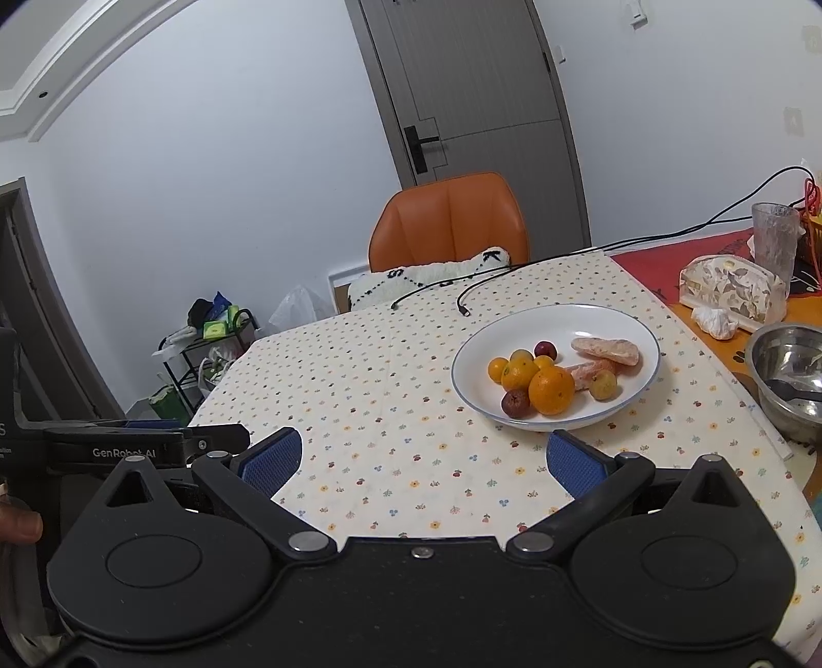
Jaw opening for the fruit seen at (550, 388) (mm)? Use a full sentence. From the image, the width of the fruit seen at (550, 388) is estimated at 42 millimetres.
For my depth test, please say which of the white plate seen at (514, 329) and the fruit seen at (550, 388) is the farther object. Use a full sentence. Of the white plate seen at (514, 329) and the fruit seen at (550, 388), the one with the larger depth is the white plate.
